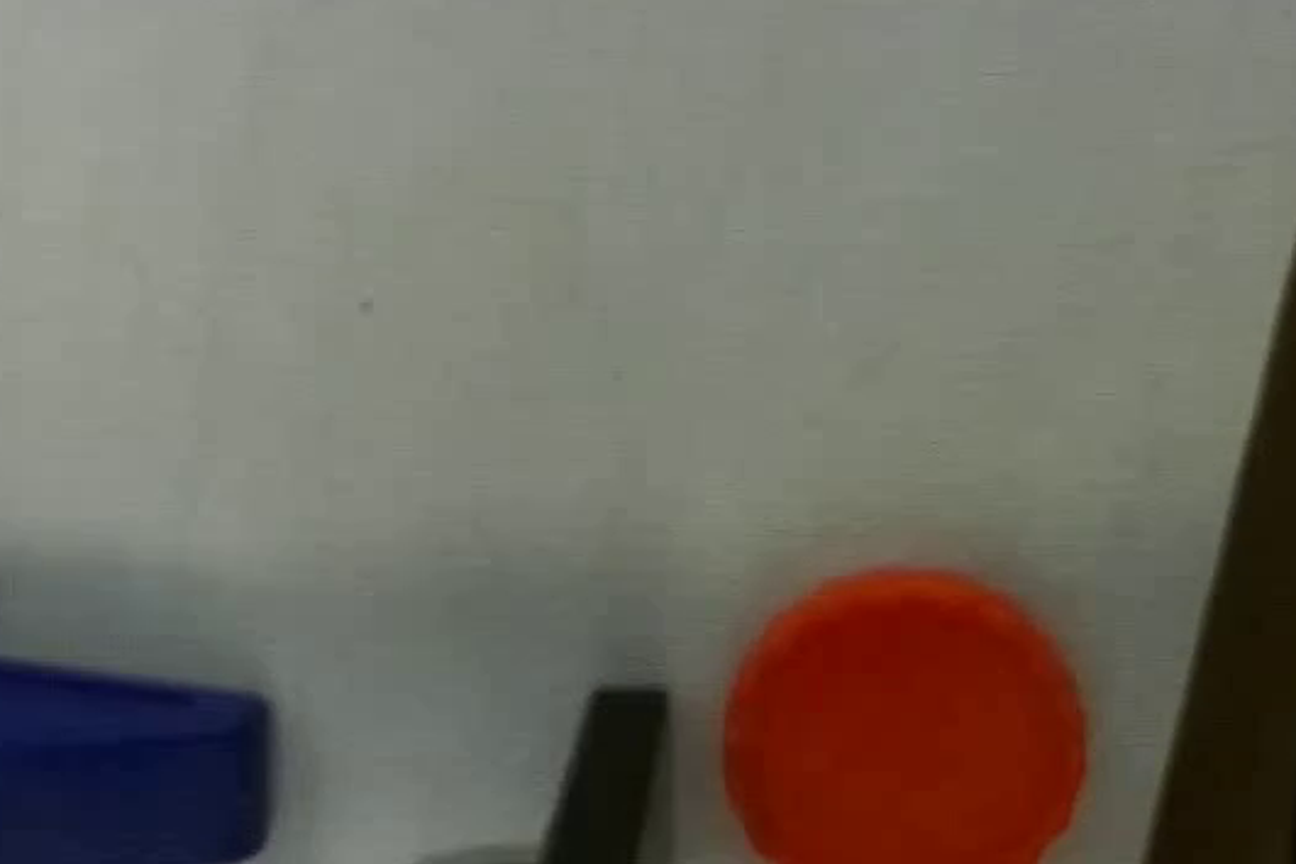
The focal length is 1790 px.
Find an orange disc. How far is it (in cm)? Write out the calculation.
Position in the image: (899, 728)
Edges: (726, 741), (1084, 741)
Size in pixels = 1084 - 726 = 358 px
Physical size ~ 3.1 cm
Depth = focal length * physical size / size in pixels = 1790 * 3.1 / 358 = 15.5 cm
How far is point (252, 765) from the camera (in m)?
0.16
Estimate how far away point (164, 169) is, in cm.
14.8
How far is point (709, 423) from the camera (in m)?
0.15
